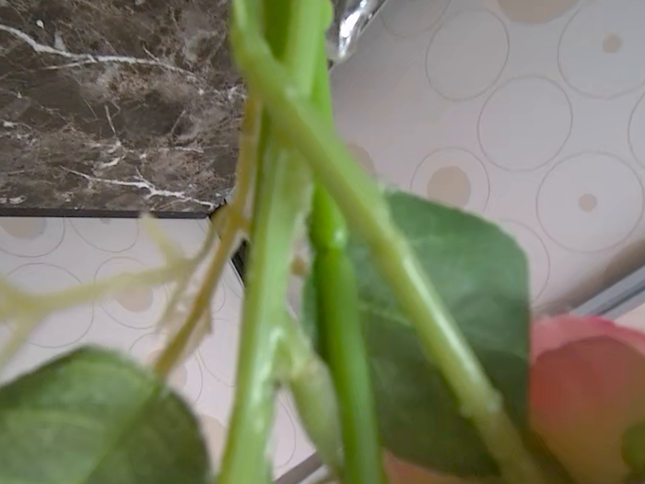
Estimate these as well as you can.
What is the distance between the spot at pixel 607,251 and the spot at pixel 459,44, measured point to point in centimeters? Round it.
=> That's roughly 29 cm.
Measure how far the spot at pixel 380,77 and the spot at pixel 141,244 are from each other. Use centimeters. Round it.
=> That's roughly 41 cm.
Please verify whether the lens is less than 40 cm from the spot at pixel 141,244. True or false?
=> False.
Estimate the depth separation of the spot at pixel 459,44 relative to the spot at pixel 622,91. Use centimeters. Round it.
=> Estimated 10 cm.
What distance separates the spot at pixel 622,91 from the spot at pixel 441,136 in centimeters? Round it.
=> They're about 20 cm apart.
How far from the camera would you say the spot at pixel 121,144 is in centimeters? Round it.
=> Estimated at 56 cm.
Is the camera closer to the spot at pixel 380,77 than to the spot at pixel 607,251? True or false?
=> False.
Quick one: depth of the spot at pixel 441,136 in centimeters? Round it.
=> Looks like 65 cm.
